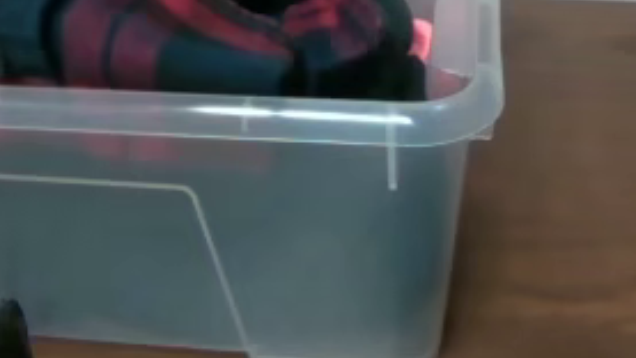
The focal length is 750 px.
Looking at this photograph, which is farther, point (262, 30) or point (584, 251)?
point (584, 251)

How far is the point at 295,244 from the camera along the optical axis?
254 millimetres

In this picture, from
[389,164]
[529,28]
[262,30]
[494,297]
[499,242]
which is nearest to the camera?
[389,164]

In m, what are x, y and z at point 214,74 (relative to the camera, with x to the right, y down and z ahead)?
(-0.030, -0.032, 0.227)

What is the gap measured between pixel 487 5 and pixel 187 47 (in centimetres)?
11.1

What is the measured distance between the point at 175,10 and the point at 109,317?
0.450 feet

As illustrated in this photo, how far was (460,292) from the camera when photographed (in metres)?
0.335

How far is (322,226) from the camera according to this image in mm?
245

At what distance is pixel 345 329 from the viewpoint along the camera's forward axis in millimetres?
283

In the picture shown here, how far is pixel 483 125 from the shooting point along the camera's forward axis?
208 millimetres

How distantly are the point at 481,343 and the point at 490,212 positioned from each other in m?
0.084

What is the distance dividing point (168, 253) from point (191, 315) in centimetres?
3.7

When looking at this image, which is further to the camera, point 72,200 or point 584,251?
point 584,251

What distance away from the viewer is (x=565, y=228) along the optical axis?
1.187 ft

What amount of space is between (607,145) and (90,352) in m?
0.286

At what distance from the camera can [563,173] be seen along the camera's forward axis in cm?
39.5

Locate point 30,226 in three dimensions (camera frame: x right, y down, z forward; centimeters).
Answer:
(-9.9, 1.5, 27.5)

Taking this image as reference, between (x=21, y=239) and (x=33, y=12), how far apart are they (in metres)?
0.099

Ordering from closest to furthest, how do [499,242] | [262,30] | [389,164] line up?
1. [389,164]
2. [262,30]
3. [499,242]

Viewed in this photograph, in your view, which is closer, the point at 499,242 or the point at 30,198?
the point at 30,198

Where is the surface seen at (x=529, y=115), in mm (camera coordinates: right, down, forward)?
(129, -38, 443)

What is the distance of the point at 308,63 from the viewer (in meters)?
0.252

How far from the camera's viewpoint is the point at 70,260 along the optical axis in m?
0.286
